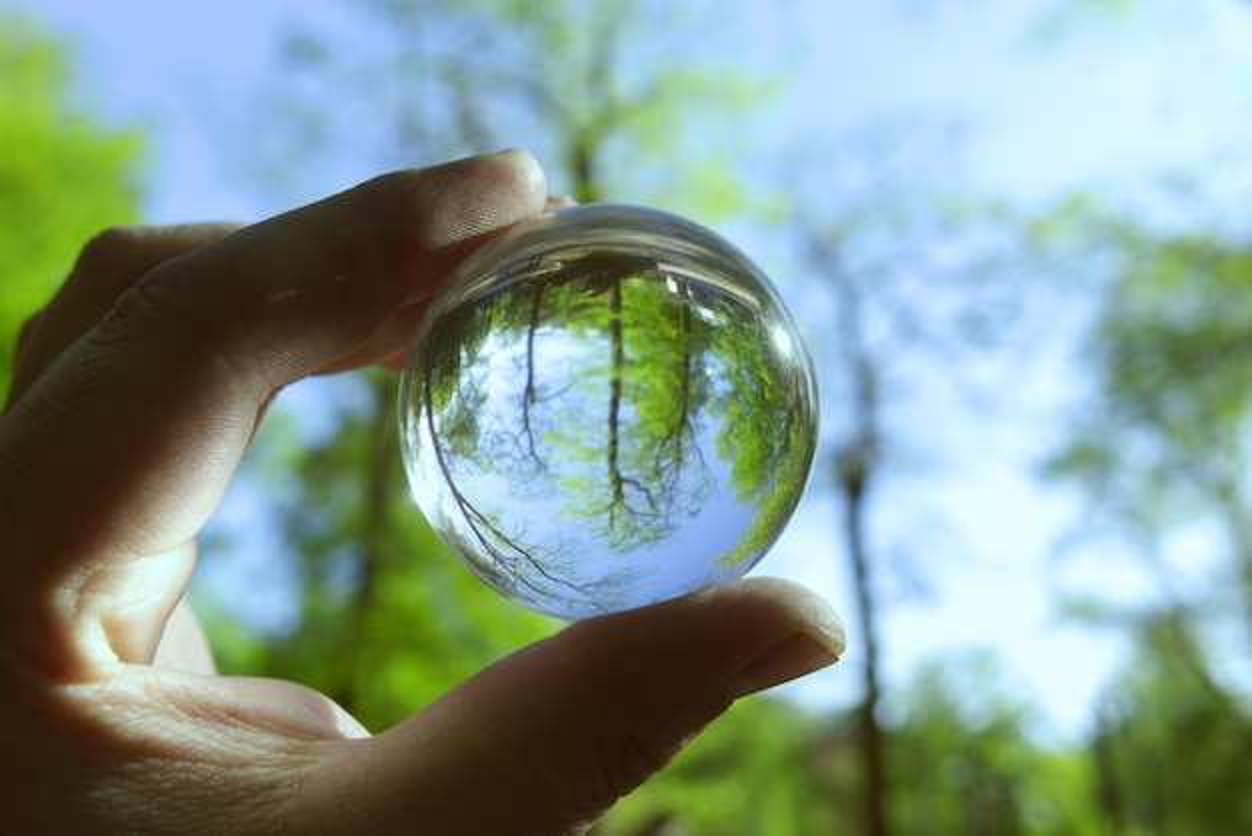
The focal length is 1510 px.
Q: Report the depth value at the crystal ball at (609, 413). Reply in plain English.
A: 0.212 m from the camera.
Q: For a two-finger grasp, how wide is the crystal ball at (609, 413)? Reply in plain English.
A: Roughly 0.060 m.
